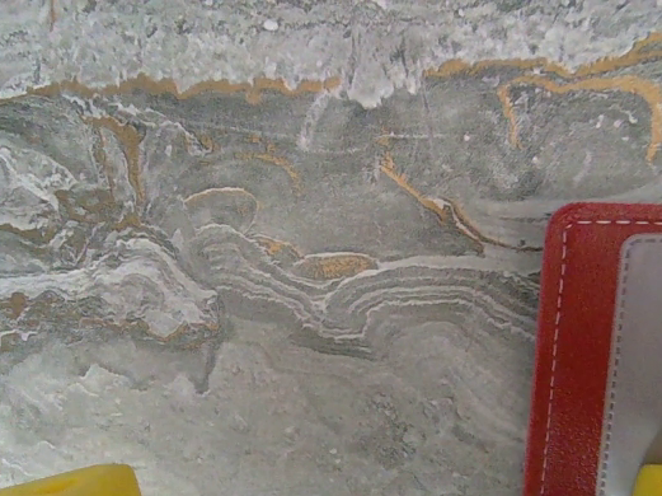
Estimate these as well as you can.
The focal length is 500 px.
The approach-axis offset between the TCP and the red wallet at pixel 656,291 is 11 mm.
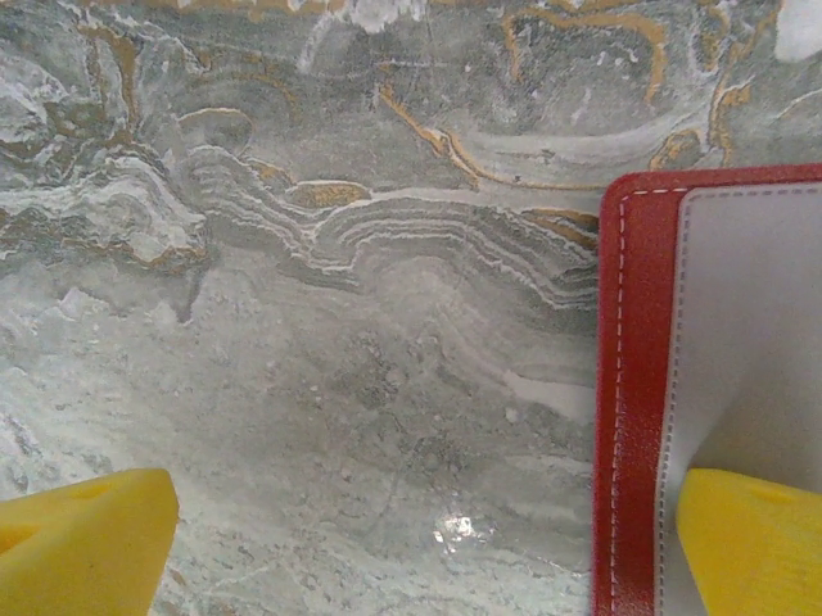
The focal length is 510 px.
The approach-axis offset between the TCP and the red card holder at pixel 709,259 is 11 mm.
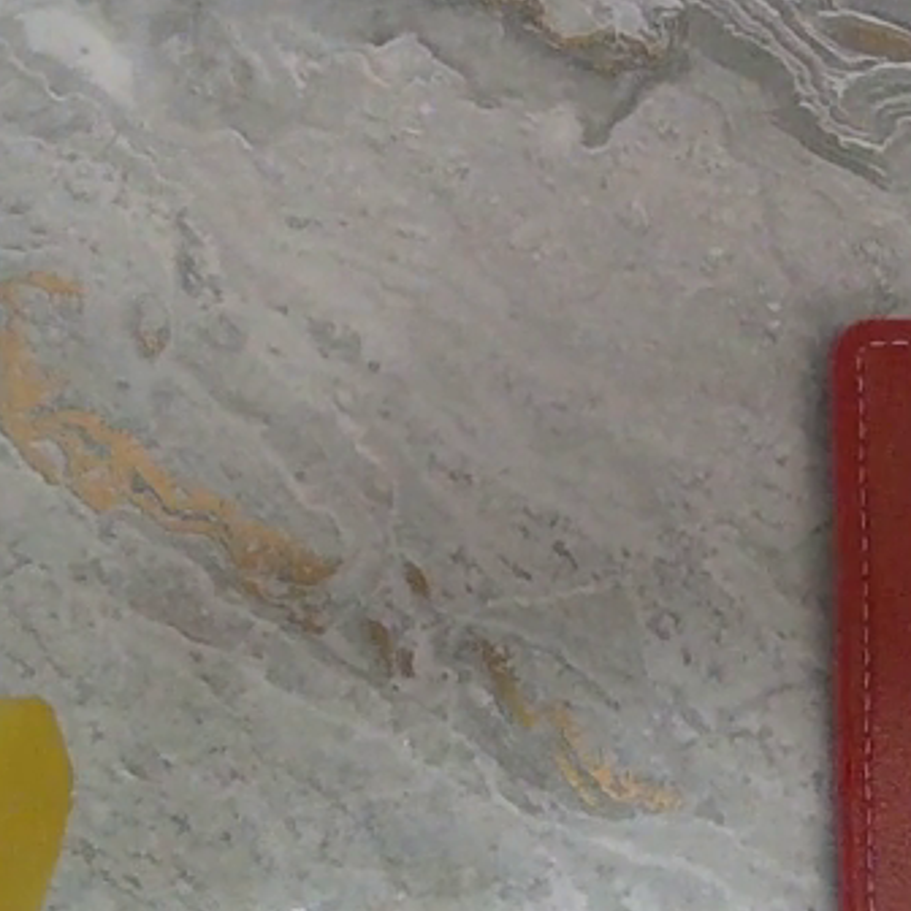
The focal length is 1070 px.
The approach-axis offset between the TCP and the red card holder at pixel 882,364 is 57 mm.
